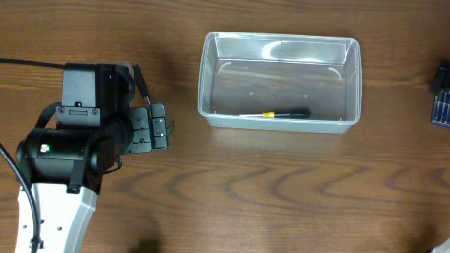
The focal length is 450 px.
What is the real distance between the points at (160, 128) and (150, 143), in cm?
2.9
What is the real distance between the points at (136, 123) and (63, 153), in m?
0.184
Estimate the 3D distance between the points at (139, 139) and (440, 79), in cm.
57.1
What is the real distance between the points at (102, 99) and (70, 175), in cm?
11.3
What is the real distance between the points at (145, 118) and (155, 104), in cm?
3.3
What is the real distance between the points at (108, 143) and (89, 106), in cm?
4.8
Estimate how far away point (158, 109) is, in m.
0.654
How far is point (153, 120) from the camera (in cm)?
64.9
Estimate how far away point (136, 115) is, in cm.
62.7
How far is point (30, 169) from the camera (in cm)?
44.3
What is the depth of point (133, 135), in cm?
63.1
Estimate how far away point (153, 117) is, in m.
0.655
